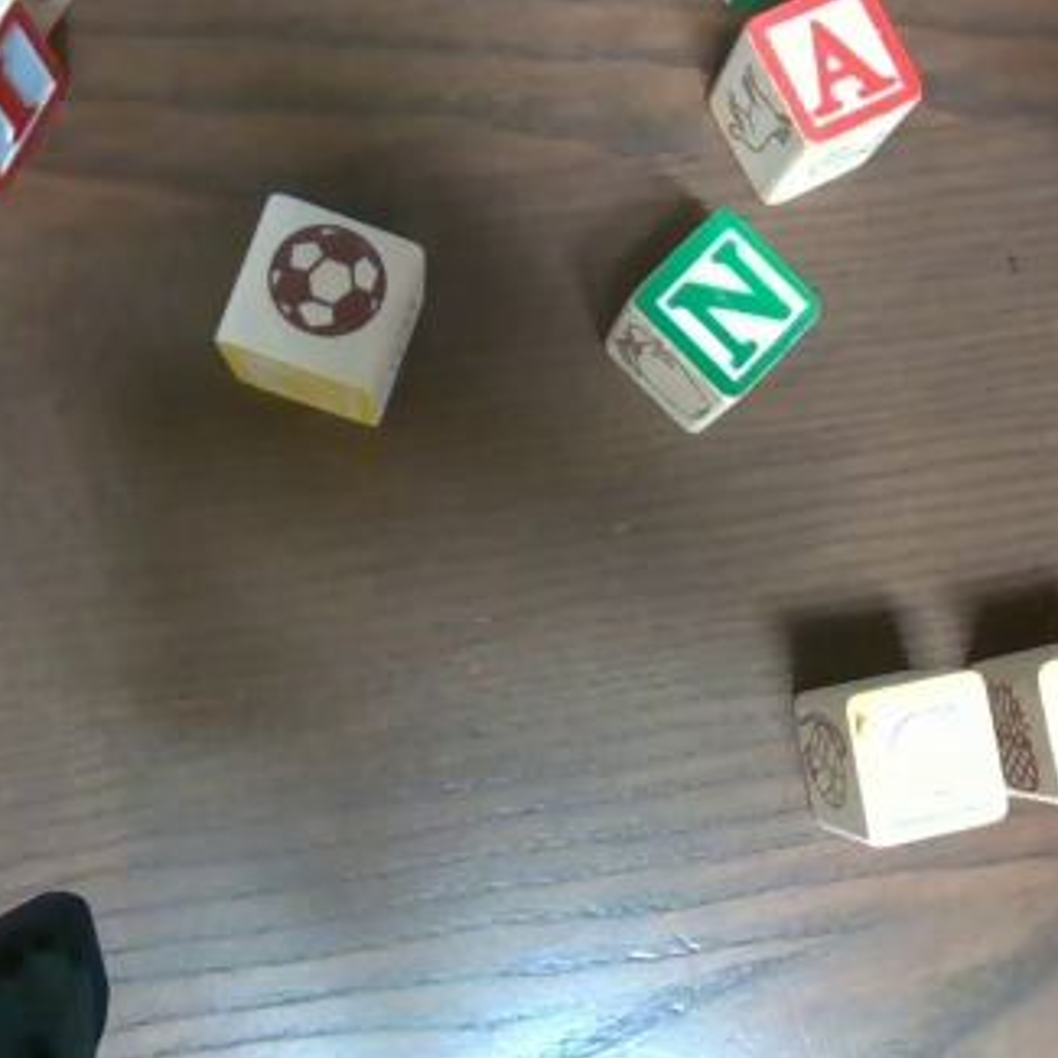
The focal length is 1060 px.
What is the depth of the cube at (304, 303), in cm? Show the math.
Actual size ≈ 3.2 cm
Endpoints: (239, 279), (407, 341)
Size in the image = √((407 - 239)² + (341 - 279)²) = 179 px
Depth = focal length × actual size / size in the image = 1060 × 3.2 / 179 = 18.9 cm
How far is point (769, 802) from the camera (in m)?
0.231
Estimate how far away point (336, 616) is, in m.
0.219
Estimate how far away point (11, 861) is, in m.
0.204
